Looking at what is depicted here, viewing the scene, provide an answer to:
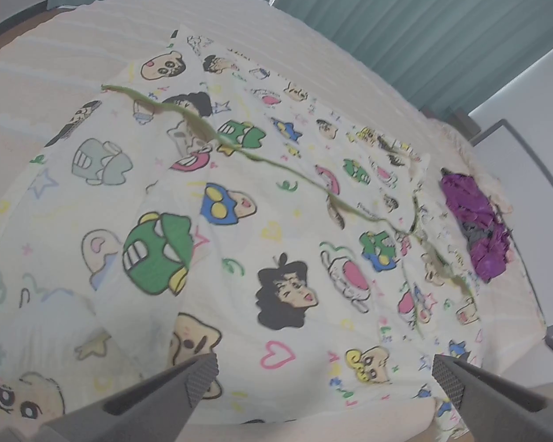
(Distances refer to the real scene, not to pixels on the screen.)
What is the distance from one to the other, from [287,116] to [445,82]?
6.243 ft

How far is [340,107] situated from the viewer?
0.45 meters

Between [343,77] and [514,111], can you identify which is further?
[514,111]

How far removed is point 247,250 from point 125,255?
0.265 feet

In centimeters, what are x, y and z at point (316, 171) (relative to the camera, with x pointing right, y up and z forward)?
(4.1, 5.3, 23.9)

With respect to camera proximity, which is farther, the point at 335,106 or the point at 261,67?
the point at 335,106

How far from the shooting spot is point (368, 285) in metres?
0.19

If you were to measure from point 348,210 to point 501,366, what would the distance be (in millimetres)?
481

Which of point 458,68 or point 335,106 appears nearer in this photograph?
point 335,106

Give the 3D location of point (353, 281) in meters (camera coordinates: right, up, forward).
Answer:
(0.065, -0.053, 0.185)

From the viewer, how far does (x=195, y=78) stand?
0.23 m

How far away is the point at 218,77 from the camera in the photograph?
274 millimetres

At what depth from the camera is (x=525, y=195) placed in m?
0.94

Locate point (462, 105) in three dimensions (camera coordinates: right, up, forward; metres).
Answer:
(1.539, 1.074, 1.474)

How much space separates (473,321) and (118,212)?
390 millimetres

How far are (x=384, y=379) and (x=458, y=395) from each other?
118 millimetres

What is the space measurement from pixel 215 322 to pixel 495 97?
239.7cm

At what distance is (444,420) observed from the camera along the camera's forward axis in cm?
14.5

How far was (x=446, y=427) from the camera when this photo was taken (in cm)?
14.5

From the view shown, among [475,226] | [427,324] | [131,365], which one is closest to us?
[131,365]

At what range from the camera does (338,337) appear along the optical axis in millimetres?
153

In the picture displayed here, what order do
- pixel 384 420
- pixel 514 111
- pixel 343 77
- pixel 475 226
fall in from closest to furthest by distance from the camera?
pixel 384 420
pixel 475 226
pixel 343 77
pixel 514 111

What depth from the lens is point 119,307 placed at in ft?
0.36
